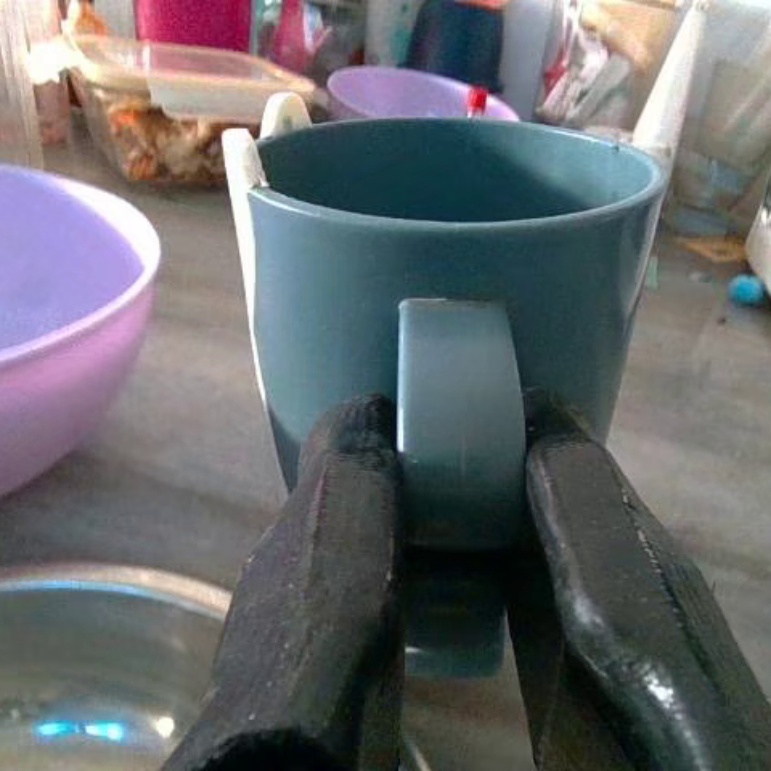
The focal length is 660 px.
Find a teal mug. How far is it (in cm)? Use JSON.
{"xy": [444, 265], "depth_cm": 8.8}
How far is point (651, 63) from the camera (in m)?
0.466
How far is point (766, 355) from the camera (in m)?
0.325
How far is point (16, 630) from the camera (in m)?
0.117
